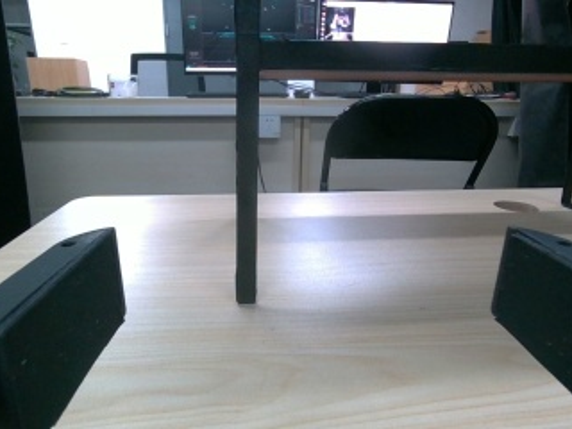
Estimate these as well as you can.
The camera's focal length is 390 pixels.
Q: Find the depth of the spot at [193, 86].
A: 2170 millimetres
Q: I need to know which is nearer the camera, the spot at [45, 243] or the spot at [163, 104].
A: The spot at [45, 243]
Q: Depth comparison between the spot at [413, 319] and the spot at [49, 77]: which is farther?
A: The spot at [49, 77]
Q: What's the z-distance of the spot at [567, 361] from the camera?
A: 78 millimetres
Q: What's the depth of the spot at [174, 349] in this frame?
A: 227 millimetres
